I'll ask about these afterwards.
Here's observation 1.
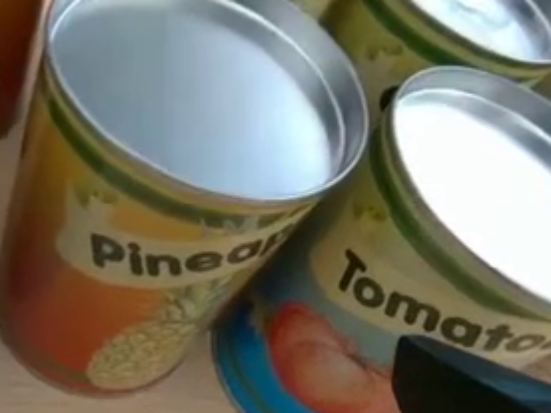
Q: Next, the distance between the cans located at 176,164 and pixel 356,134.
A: 4.0 cm
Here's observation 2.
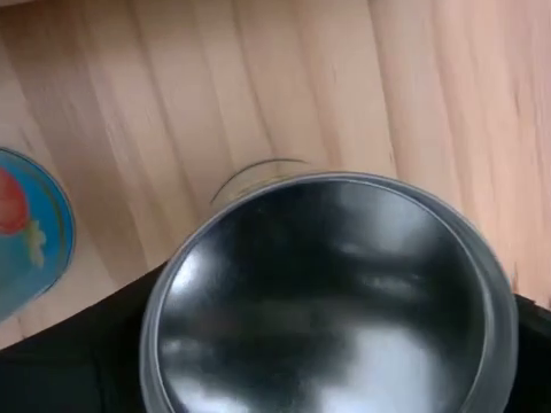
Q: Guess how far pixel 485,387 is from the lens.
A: 7.5 cm
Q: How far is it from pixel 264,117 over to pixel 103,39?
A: 6.9 cm
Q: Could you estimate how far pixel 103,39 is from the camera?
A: 14.3 cm
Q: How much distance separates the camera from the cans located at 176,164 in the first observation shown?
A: 11.1 cm
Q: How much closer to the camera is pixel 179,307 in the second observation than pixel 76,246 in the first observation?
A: 5.3 cm
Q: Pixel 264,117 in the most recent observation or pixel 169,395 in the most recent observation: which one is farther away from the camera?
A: pixel 264,117 in the most recent observation
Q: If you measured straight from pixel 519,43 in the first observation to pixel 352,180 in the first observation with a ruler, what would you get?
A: 7.7 cm
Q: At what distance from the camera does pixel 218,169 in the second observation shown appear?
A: 15.6 cm
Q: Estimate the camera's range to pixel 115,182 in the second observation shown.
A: 15.0 cm
